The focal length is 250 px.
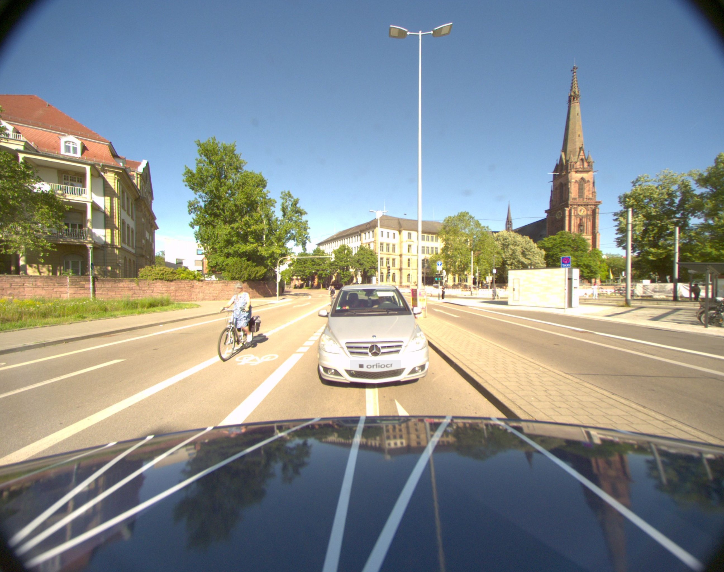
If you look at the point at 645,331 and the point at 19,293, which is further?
the point at 19,293

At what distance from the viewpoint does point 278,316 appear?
14976 mm

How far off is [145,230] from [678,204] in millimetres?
88568

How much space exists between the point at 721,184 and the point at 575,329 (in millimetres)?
52736

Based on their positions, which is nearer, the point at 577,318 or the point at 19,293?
the point at 577,318

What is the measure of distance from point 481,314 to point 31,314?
2189cm

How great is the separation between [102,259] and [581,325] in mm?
43697

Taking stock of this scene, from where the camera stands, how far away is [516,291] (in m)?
19.6

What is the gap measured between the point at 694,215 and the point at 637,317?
46.2 metres

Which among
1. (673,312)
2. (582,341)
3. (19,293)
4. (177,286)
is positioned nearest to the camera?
(582,341)

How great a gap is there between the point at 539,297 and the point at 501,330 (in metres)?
11.7

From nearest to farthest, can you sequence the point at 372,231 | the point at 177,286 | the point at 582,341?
the point at 582,341 < the point at 177,286 < the point at 372,231

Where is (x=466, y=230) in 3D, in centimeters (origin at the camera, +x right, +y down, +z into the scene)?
(2788, -1591, 6868)

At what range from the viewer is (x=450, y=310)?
17.4 meters

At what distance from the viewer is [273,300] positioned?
3055cm

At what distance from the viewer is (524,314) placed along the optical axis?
14991mm

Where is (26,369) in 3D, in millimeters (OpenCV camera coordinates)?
(-7608, 1824, 5739)

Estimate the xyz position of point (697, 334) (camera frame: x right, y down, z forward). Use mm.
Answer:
(11606, 1580, 8823)

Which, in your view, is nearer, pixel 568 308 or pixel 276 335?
pixel 276 335

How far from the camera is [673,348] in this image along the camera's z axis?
702 cm

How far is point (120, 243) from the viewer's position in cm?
3040

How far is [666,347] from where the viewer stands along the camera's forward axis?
710 cm

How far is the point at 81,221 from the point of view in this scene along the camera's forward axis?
28481mm
